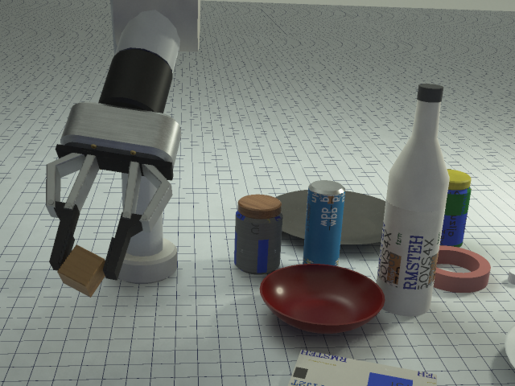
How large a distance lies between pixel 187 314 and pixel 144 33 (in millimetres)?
399

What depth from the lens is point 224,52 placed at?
286.9cm

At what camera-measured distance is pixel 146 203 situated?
930 mm

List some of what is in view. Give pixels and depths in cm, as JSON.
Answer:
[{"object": "can", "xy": [323, 223], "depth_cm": 96.5}]

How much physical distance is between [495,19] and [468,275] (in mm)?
4152

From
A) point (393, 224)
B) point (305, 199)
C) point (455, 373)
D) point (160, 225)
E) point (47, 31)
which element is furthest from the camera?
point (47, 31)

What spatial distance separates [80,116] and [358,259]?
59.1 cm

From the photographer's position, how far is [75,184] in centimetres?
56.4

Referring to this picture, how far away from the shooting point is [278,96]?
2.125 meters

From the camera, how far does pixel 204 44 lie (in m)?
3.055

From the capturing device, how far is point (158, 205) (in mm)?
561

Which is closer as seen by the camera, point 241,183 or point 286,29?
point 241,183

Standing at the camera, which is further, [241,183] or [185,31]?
[241,183]

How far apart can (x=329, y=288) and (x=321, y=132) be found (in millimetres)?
859

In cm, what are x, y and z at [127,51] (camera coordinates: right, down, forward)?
(-11.8, -12.9, 61.5)

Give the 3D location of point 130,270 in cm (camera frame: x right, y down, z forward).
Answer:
(-17.6, 10.8, 94.3)

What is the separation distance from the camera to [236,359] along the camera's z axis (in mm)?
793

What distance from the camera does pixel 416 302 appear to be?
89.6 centimetres
